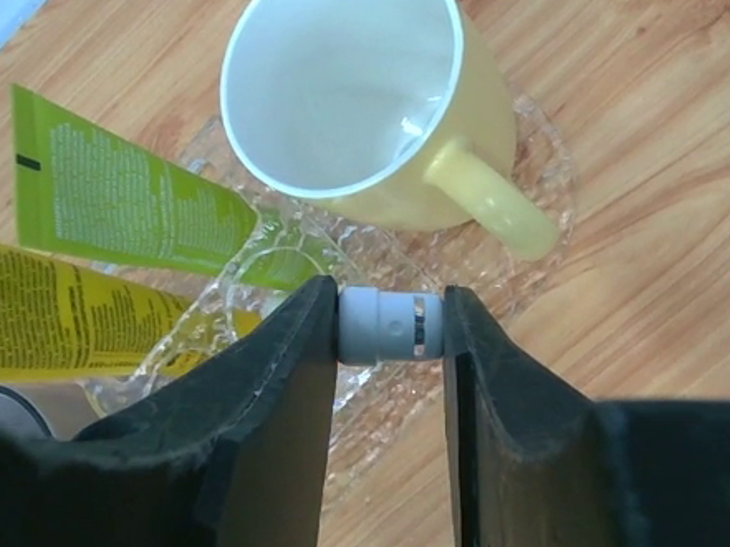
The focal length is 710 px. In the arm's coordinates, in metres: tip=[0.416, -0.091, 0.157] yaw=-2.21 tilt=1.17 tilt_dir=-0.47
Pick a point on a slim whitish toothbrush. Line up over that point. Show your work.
Slim whitish toothbrush: pixel (386, 325)
Spot straight below the gripper: (390, 295)
Error right in the picture ≈ 0.005 m
Error up in the picture ≈ -0.008 m
Picture right, in the arm's axes = (cos(yaw), sin(yaw)) = (cos(-2.21), sin(-2.21)) = (-0.597, -0.803)
Picture up, in the arm's axes = (-sin(yaw), cos(yaw)) = (0.803, -0.597)
Move = error right · picture right + error up · picture up = 0.005 · (-0.597, -0.803) + (-0.008) · (0.803, -0.597) = (-0.009, 0.001) m
Goal = tip + move = (0.416, -0.091) + (-0.009, 0.001) = (0.407, -0.090) m
Distance to move = √((-0.009)² + 0.001²) = 0.009 m
Lined up before the move (within 0.02 m)? 0.009 < 0.02, so yes
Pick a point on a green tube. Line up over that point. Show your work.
Green tube: pixel (121, 198)
Spot straight below the gripper: (390, 295)
Error right in the picture ≈ -0.089 m
Error up in the picture ≈ 0.034 m
Picture right, in the arm's axes = (cos(yaw), sin(yaw)) = (cos(-2.21), sin(-2.21)) = (-0.597, -0.803)
Picture up, in the arm's axes = (-sin(yaw), cos(yaw)) = (0.803, -0.597)
Move = error right · picture right + error up · picture up = -0.089 · (-0.597, -0.803) + 0.034 · (0.803, -0.597) = (0.080, 0.051) m
Goal = tip + move = (0.416, -0.091) + (0.080, 0.051) = (0.496, -0.040) m
Distance to move = √(0.080² + 0.051²) = 0.095 m
Lined up before the move (within 0.02 m)? 0.095 ≥ 0.02, so no
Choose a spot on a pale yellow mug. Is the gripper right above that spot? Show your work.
Pale yellow mug: pixel (361, 90)
Spot straight below the gripper: (390, 295)
Error right in the picture ≈ -0.055 m
Error up in the picture ≈ 0.095 m
Picture right, in the arm's axes = (cos(yaw), sin(yaw)) = (cos(-2.21), sin(-2.21)) = (-0.597, -0.803)
Picture up, in the arm's axes = (-sin(yaw), cos(yaw)) = (0.803, -0.597)
Move = error right · picture right + error up · picture up = -0.055 · (-0.597, -0.803) + 0.095 · (0.803, -0.597) = (0.109, -0.013) m
Goal = tip + move = (0.416, -0.091) + (0.109, -0.013) = (0.525, -0.104) m
Distance to move = √(0.109² + (-0.013)²) = 0.110 m
Lined up (within 0.02 m)? 0.110 ≥ 0.02, so no
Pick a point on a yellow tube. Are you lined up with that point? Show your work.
Yellow tube: pixel (38, 305)
Spot straight below the gripper: (390, 295)
Error right in the picture ≈ -0.120 m
Error up in the picture ≈ 0.006 m
Picture right, in the arm's axes = (cos(yaw), sin(yaw)) = (cos(-2.21), sin(-2.21)) = (-0.597, -0.803)
Picture up, in the arm's axes = (-sin(yaw), cos(yaw)) = (0.803, -0.597)
Move = error right · picture right + error up · picture up = -0.120 · (-0.597, -0.803) + 0.006 · (0.803, -0.597) = (0.076, 0.093) m
Goal = tip + move = (0.416, -0.091) + (0.076, 0.093) = (0.492, 0.002) m
Distance to move = √(0.076² + 0.093²) = 0.120 m
Lined up (within 0.02 m)? 0.120 ≥ 0.02, so no
